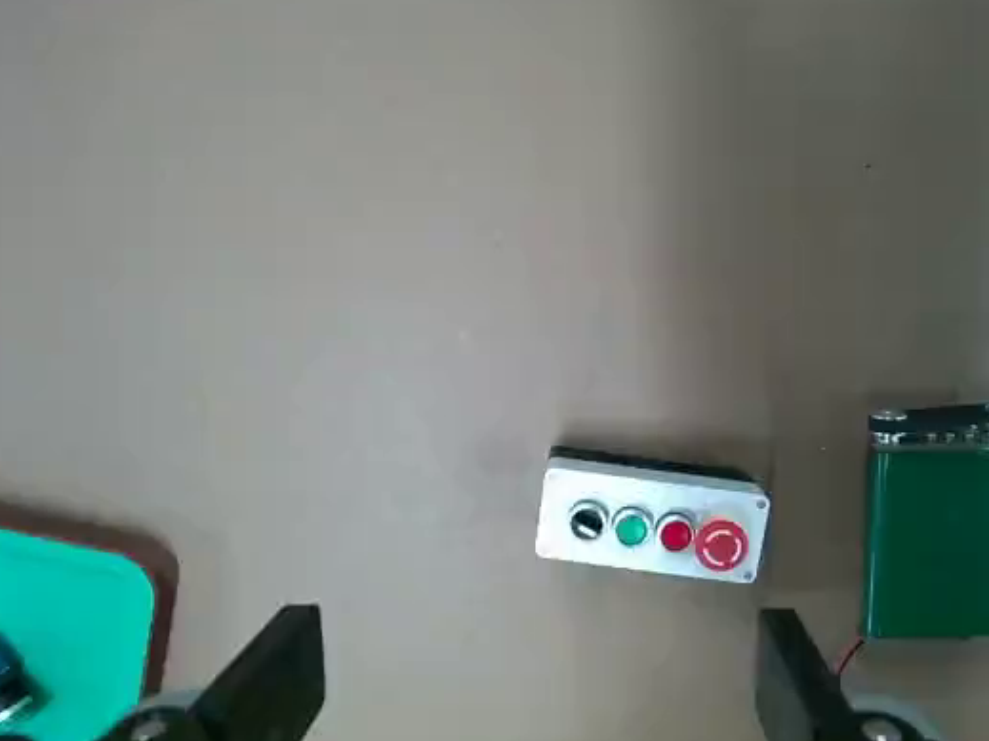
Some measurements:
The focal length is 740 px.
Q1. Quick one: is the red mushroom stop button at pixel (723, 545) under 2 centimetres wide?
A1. no

